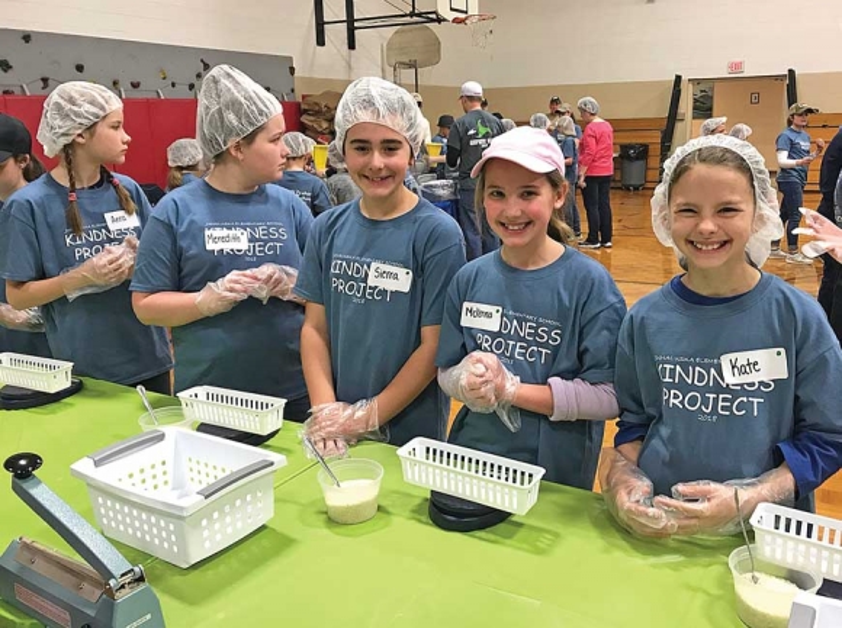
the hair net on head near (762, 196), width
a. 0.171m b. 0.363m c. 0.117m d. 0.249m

d. 0.249m

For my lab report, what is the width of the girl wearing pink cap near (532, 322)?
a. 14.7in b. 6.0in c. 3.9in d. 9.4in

a. 14.7in

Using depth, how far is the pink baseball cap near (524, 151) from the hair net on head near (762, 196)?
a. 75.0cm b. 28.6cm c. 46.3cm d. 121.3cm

c. 46.3cm

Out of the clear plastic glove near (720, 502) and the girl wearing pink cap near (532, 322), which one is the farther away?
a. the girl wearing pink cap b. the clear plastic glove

a. the girl wearing pink cap

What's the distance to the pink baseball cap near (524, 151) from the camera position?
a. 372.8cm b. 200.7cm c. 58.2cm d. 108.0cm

b. 200.7cm

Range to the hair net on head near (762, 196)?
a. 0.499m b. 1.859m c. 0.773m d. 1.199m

b. 1.859m

